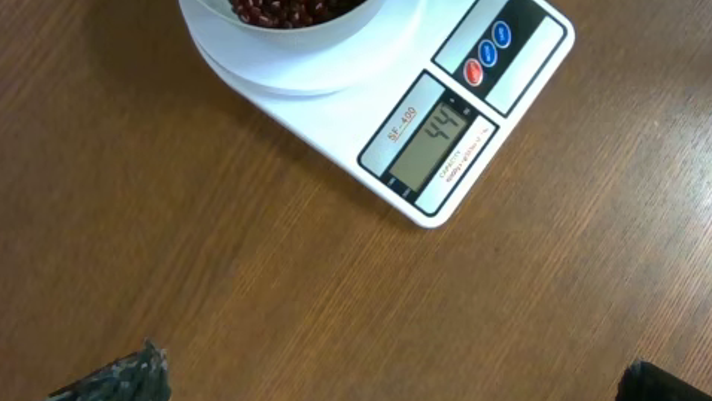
what depth is the spot at pixel [337, 361] at Answer: Looks like 286mm.
What's the depth of the spot at pixel [189, 102] in this frame? Answer: Somewhere near 317mm.
Please compute the straight-line distance between the spot at pixel [682, 108] and the spot at pixel [502, 181]. Answer: ~124mm
Please tell me the depth of the spot at pixel [221, 312] as seen from the camera. Answer: I'd estimate 296mm.
how far is the spot at pixel [435, 201] from the spot at pixel [283, 258] in real life Answer: Looks like 98mm.
Estimate how far from the lens the spot at pixel [682, 108] is. Answer: Close to 285mm.
What's the depth of the spot at pixel [283, 258] in this frame? Answer: The depth is 297mm.
Find the depth of the spot at pixel [435, 201]. Answer: About 276mm.
